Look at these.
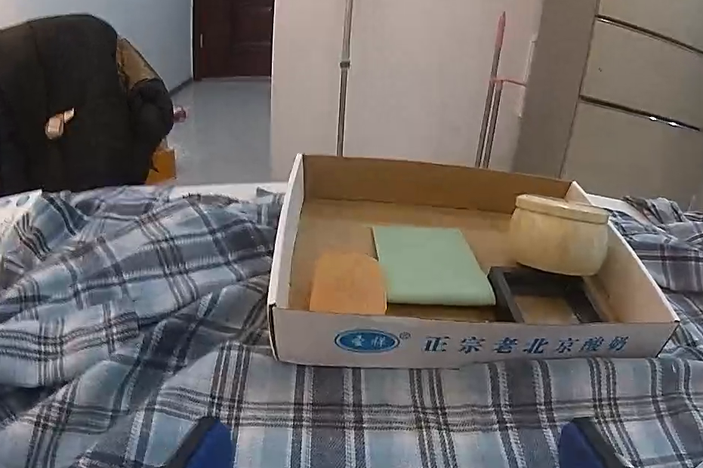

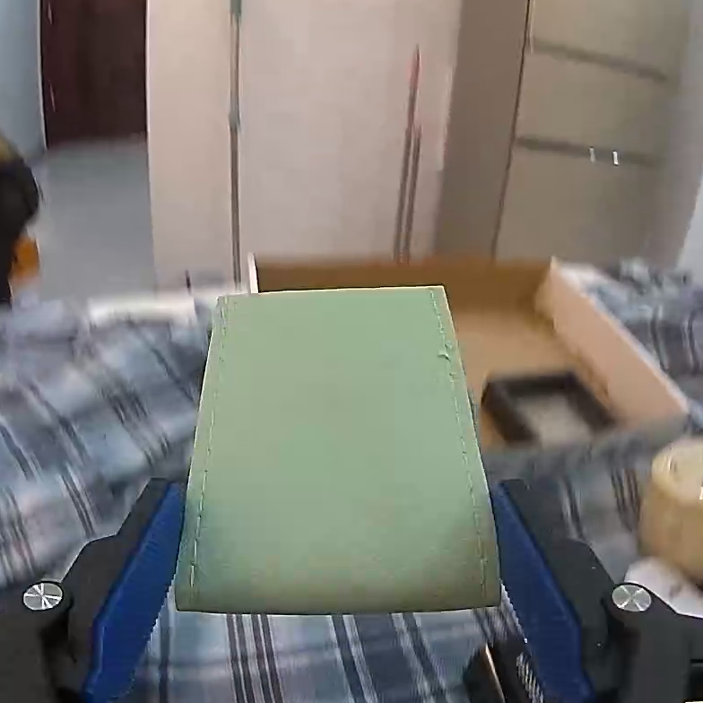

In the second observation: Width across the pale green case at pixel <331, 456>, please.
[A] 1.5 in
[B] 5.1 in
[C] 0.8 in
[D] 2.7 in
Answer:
D
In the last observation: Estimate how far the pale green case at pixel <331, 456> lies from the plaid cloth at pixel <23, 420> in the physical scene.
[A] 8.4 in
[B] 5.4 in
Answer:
A
